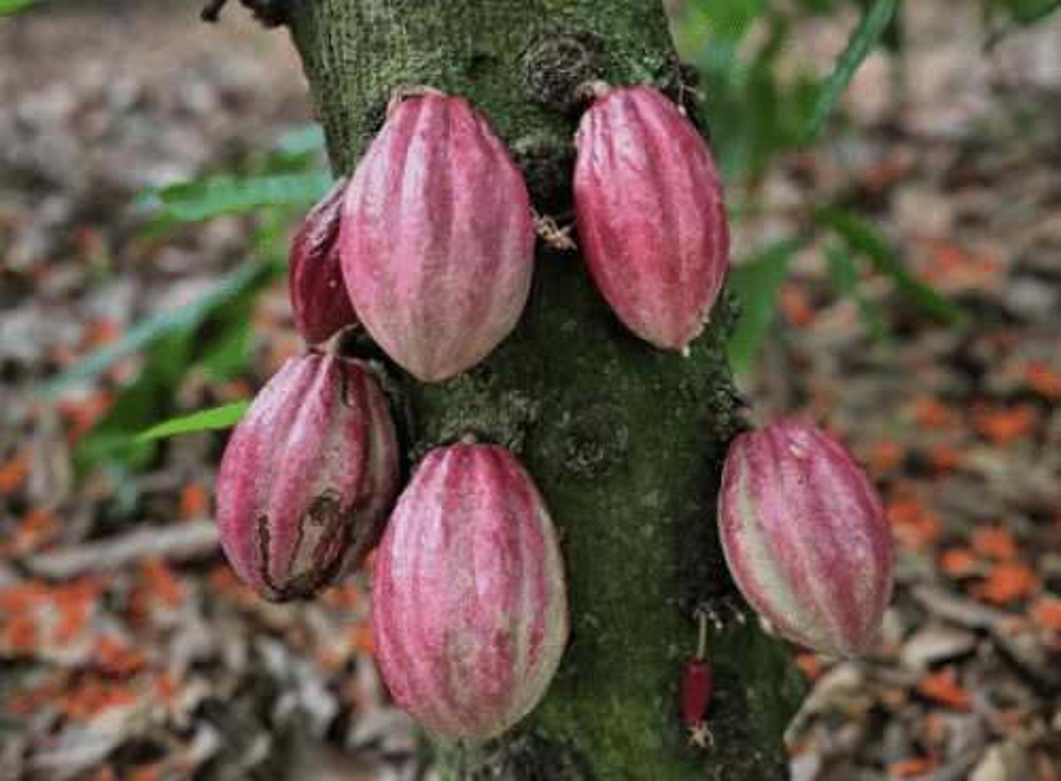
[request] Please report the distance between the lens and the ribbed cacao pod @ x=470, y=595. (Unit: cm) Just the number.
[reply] 73.0
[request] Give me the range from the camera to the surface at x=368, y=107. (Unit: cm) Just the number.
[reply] 83.3
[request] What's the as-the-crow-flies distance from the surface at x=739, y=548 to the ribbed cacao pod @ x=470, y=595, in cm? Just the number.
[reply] 16.7
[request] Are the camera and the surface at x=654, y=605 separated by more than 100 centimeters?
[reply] No.
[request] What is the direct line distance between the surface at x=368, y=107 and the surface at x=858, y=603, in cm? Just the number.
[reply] 40.0
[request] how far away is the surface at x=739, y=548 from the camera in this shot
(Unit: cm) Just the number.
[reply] 80.2
